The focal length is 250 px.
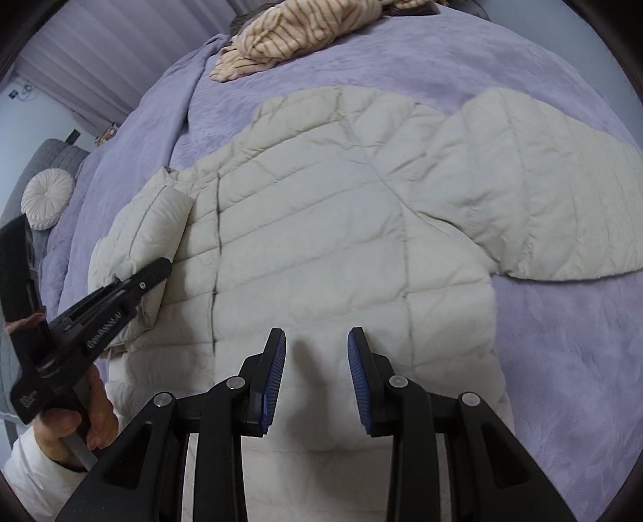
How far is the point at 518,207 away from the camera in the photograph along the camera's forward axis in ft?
0.369

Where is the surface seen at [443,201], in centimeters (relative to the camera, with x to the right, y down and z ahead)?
(8.5, -4.8, 14.3)

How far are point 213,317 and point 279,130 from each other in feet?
0.617

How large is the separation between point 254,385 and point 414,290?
10.4 cm

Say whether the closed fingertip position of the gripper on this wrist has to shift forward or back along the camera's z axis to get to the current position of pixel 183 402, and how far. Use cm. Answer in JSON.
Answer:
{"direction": "back", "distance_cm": 6.4}

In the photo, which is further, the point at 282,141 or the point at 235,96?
the point at 235,96

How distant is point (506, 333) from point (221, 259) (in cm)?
22.9

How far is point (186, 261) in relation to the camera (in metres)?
0.224

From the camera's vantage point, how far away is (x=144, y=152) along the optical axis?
0.398 m

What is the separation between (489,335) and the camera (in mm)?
111

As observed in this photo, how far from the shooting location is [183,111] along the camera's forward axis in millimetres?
389

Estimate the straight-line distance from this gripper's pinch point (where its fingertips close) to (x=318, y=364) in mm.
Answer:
22

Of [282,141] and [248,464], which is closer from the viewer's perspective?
[248,464]

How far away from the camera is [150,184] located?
28.4cm

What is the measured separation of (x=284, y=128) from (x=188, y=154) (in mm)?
207

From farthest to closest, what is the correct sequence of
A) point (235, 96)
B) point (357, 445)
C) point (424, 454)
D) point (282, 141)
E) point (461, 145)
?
point (235, 96), point (282, 141), point (461, 145), point (357, 445), point (424, 454)

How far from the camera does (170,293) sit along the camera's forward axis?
8.44 inches

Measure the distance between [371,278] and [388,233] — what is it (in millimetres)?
33

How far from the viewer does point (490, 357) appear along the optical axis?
0.107 m

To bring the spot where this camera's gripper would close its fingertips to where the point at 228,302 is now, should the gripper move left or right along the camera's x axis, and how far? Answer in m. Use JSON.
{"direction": "left", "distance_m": 0.071}

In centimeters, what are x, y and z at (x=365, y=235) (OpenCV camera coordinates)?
(3.3, -2.5, 16.0)

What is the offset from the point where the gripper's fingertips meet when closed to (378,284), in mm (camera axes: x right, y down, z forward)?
(37, -29, 16)

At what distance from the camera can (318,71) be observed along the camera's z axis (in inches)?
10.67

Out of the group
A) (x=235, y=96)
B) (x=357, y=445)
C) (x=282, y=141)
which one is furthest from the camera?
(x=235, y=96)

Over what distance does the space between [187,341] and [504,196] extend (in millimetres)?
267

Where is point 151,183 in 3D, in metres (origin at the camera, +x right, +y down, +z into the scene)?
(-0.240, -0.131, 0.283)

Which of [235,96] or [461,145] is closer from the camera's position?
[461,145]
